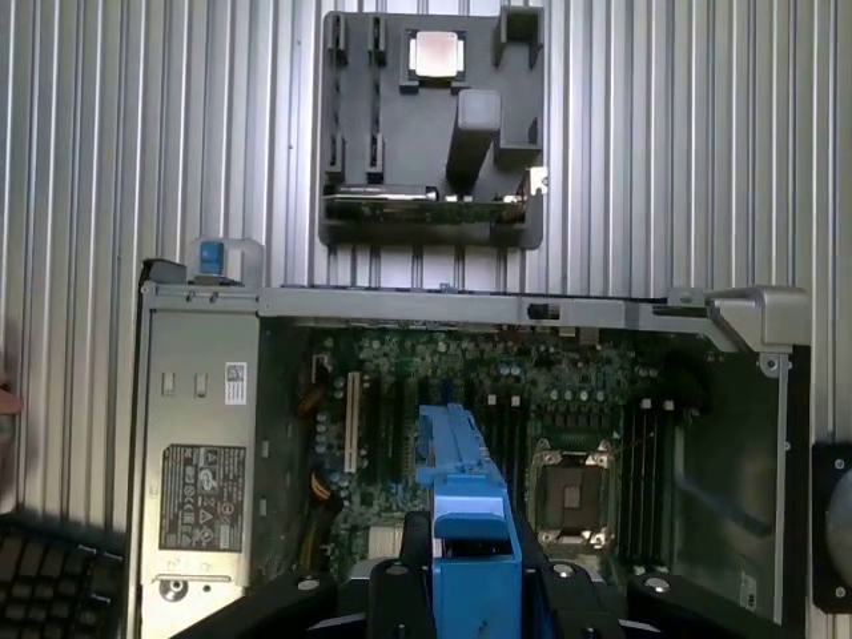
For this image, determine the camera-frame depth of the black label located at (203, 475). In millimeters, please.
317 millimeters.
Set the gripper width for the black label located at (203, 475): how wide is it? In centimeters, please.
4.9 centimeters.
